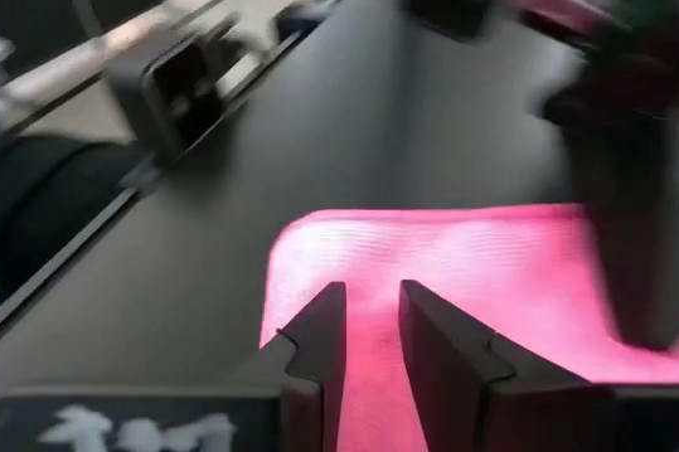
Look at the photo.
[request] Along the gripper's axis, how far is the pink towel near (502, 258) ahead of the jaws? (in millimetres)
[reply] 27 millimetres
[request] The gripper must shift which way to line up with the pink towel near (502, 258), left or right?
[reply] right
